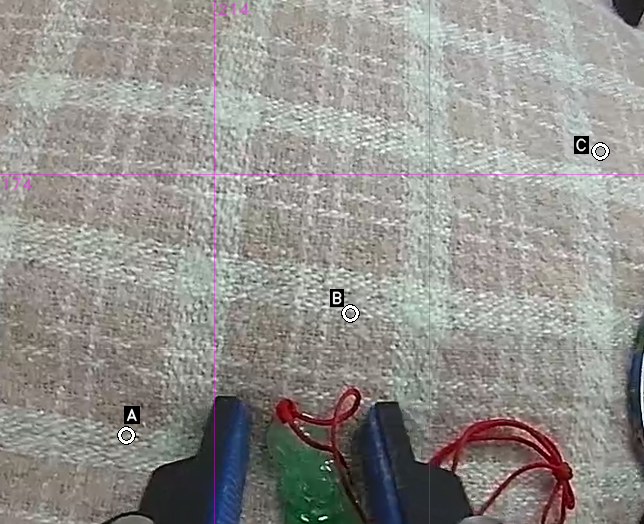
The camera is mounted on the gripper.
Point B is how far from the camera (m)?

Around 0.126 metres.

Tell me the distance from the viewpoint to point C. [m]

Around 0.157 metres.

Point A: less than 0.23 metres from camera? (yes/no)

Yes.

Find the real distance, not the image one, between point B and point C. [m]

Around 0.092 metres.

